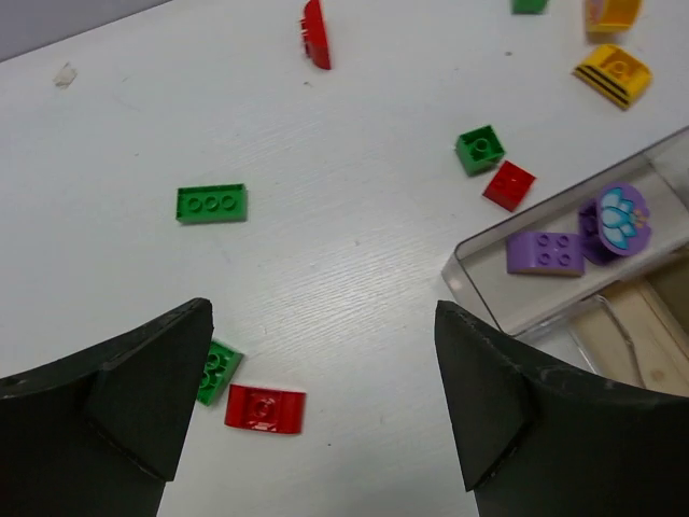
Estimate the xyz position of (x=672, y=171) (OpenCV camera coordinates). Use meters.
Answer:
(0.304, -0.082, 0.379)

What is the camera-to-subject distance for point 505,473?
0.283ft

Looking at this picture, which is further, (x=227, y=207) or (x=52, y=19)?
(x=52, y=19)

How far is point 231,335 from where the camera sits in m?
0.37

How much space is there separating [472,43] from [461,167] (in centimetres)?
14.3

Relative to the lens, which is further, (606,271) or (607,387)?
(606,271)

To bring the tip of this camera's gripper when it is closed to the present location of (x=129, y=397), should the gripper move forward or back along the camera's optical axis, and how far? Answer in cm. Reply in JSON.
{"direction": "back", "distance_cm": 5.7}

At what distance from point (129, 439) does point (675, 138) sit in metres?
0.42

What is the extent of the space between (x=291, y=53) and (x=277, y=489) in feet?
1.36

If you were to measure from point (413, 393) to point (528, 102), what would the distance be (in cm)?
29.8

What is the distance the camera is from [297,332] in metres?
0.36

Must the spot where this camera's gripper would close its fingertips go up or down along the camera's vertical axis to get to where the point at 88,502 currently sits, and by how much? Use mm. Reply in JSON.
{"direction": "down", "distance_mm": 29}

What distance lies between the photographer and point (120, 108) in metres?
0.44

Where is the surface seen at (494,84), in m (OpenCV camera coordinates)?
(0.157, -0.177, 0.417)

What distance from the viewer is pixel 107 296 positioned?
1.262 feet

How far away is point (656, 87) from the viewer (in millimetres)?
405

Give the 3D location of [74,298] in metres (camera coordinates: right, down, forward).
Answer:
(-0.241, 0.033, 0.386)

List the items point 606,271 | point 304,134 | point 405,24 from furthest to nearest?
point 405,24
point 304,134
point 606,271

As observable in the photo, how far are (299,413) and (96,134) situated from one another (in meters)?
0.35

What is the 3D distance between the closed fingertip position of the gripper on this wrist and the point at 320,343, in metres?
0.22

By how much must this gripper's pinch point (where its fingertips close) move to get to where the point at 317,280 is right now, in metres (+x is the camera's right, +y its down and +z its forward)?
(-0.012, -0.001, 0.226)

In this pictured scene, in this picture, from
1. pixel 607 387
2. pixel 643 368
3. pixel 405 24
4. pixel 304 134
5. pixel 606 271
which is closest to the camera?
pixel 607 387

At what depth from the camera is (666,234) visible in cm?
36.6

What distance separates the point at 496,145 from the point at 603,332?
182mm

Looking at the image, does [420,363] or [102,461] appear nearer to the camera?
[102,461]

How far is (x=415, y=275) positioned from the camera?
371mm

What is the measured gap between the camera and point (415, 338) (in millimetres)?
356
